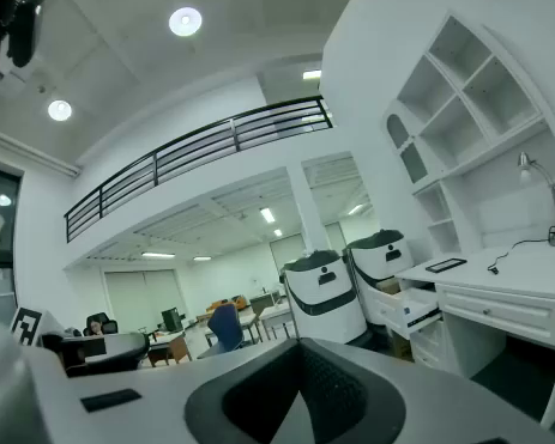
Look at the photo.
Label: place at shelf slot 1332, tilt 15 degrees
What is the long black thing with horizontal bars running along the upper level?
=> It is a railing along a balcony or upper floor.
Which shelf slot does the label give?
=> The label gives shelf slot 1332.
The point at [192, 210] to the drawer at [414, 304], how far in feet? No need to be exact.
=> 12 feet
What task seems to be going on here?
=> The robot may be working with the white desk's pulled-out drawer, though the photo doesn't make the task certain.
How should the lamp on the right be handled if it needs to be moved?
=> Hold it steady and move it slowly, taking care not to pull on any cord.
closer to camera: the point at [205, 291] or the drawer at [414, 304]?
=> the drawer at [414, 304]
